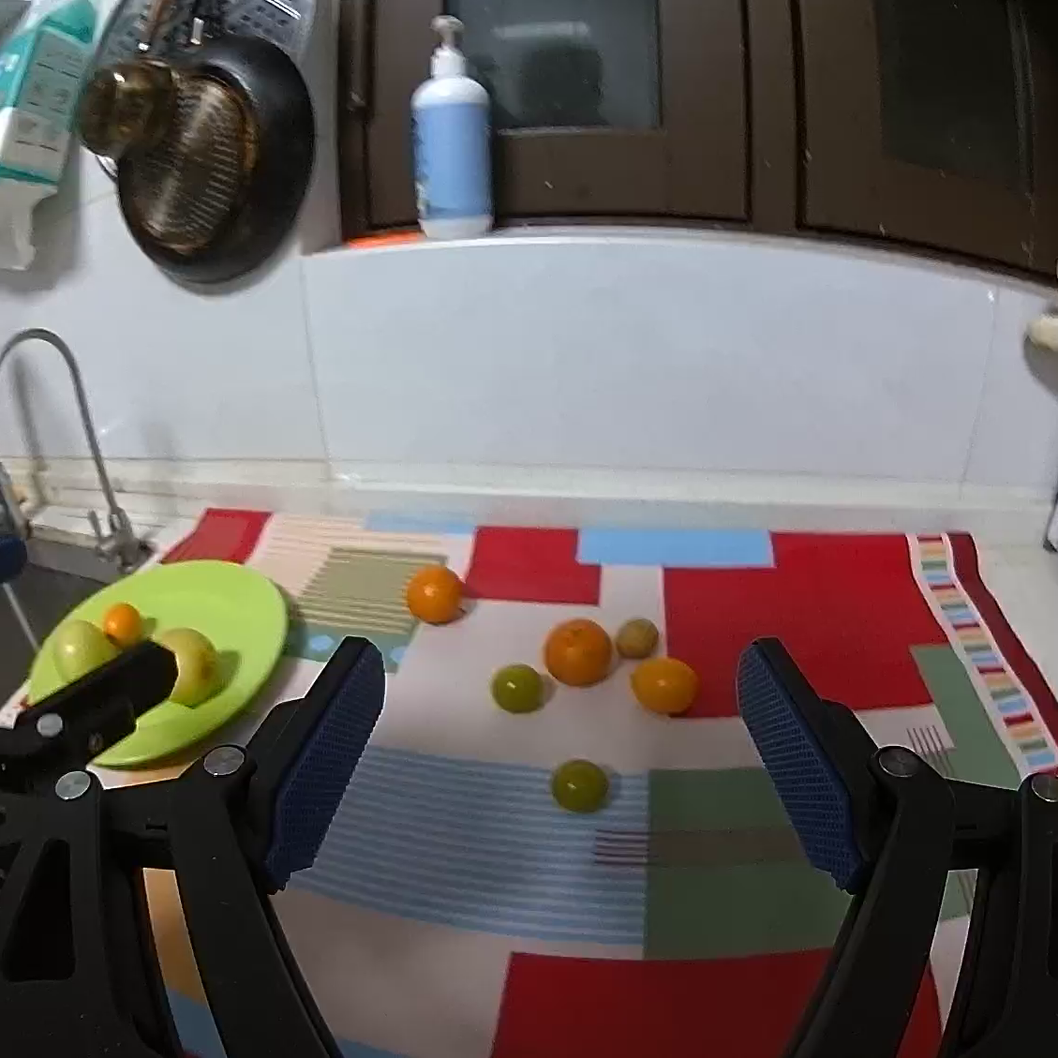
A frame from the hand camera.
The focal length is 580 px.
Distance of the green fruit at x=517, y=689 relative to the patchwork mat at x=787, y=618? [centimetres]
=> Somewhere around 19.9 cm.
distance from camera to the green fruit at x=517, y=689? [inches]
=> Maybe 12.2 in.
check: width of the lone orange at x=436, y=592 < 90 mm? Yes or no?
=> yes
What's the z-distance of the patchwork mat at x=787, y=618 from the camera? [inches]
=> Depth: 15.0 in.
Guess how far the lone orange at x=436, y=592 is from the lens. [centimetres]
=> Its depth is about 37.8 cm.
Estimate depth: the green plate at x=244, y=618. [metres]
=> Its depth is about 0.368 m.
